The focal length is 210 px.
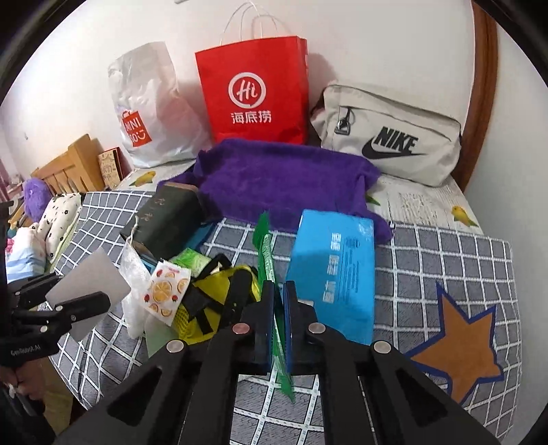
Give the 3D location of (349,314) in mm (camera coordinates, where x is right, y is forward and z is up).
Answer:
(59, 161, -69)

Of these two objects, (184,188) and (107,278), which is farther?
(184,188)

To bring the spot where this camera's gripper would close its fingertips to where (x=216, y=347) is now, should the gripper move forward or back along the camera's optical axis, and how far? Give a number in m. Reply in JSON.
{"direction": "back", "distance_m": 0.063}

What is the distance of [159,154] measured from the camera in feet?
1.457

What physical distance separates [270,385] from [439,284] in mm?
250

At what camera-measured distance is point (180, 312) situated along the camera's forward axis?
0.179 metres

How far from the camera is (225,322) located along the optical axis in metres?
0.184

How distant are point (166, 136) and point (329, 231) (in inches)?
17.10

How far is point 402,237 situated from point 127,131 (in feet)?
2.119

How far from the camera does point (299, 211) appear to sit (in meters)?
0.278

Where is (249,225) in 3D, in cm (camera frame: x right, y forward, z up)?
(-4.3, 31.6, 1.0)

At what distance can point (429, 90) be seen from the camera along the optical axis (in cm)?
35.5

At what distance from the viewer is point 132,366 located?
0.173 metres

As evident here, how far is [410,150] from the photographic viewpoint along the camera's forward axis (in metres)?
0.343

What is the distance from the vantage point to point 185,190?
0.957 ft

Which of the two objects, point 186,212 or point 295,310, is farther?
point 186,212

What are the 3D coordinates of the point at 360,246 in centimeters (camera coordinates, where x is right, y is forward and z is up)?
(8.5, 20.6, -1.5)

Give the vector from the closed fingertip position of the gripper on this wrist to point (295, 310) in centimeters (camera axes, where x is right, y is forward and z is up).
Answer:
(0.7, -3.6, 0.0)

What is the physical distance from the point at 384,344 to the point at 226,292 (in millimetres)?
178

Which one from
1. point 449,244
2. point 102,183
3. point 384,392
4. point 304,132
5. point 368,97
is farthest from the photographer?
point 102,183

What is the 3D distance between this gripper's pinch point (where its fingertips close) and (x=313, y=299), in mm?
56

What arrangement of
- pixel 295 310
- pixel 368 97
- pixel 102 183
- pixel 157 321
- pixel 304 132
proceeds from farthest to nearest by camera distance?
pixel 102 183, pixel 304 132, pixel 368 97, pixel 157 321, pixel 295 310

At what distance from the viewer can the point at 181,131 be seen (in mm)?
429

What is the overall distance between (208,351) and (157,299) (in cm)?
16.6

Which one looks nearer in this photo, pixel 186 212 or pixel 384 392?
pixel 384 392

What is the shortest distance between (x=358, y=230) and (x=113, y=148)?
0.999 meters

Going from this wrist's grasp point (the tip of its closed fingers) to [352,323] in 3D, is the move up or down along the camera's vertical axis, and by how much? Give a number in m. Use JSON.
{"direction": "down", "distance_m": 0.039}
